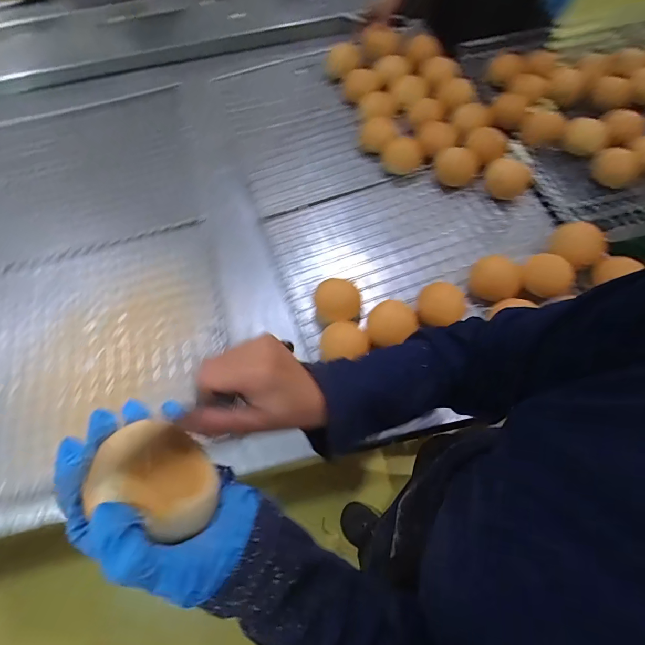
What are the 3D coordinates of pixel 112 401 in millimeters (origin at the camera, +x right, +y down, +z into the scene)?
(-331, 125, 607)

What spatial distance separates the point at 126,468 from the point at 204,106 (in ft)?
3.375

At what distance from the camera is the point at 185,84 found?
970mm

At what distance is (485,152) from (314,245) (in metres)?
0.380

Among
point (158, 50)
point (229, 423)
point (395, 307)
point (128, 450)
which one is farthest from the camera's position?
point (158, 50)

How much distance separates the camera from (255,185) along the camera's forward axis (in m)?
0.796

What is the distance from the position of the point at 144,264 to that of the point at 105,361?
18.2 cm

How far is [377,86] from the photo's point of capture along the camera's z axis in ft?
2.920

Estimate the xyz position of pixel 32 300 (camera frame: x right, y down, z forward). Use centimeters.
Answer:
(-52.4, -3.9, 69.6)

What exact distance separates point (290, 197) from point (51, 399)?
1.783 feet

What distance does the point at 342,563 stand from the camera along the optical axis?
0.970 ft

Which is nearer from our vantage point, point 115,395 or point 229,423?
point 229,423

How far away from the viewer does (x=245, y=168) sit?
81.5cm

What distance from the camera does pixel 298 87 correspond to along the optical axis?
925 millimetres

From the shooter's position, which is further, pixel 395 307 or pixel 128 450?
pixel 395 307

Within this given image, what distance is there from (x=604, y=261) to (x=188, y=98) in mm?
996

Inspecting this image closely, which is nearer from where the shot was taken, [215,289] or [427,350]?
[427,350]

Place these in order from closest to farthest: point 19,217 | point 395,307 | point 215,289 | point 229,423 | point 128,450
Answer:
point 128,450 < point 229,423 < point 395,307 < point 215,289 < point 19,217

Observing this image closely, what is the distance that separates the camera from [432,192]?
0.743 meters

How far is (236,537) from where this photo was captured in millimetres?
223

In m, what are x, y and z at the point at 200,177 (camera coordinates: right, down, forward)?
(-0.256, -0.306, 0.810)

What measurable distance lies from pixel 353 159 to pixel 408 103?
0.245m

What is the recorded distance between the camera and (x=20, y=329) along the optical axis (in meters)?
0.666
